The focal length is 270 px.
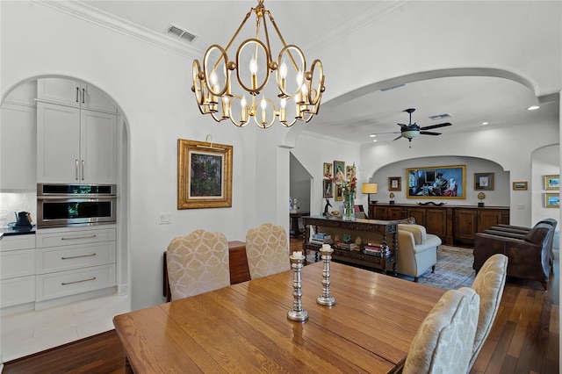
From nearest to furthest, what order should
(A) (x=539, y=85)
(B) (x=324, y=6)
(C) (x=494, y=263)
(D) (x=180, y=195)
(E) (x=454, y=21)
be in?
1. (C) (x=494, y=263)
2. (A) (x=539, y=85)
3. (E) (x=454, y=21)
4. (B) (x=324, y=6)
5. (D) (x=180, y=195)

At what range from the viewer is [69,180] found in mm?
3268

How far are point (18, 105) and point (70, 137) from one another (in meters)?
0.60

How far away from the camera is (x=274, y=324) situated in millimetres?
1353

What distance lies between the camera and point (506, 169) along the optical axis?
247 inches

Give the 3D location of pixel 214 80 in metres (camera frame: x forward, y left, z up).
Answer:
(1.67, 0.41, 0.66)

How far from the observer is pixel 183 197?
3.03 meters

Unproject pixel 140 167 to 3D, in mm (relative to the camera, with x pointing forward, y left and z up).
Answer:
(2723, 1413, 198)

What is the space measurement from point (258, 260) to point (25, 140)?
3142 millimetres

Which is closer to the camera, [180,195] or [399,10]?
[399,10]

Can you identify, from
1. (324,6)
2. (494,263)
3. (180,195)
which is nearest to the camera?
(494,263)

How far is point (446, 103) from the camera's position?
4.82 metres

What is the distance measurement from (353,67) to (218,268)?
2.24 meters

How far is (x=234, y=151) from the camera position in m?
3.54

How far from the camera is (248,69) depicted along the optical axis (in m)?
3.55

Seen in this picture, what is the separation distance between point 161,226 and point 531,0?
3493 mm

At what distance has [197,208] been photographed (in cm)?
315

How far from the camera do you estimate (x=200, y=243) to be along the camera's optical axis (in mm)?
2037

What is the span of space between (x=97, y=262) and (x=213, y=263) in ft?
7.61

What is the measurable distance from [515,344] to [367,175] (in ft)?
21.4

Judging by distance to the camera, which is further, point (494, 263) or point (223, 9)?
point (223, 9)

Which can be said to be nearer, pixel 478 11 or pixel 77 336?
pixel 478 11

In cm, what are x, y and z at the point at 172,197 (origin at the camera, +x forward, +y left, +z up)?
(296, 118, -11)
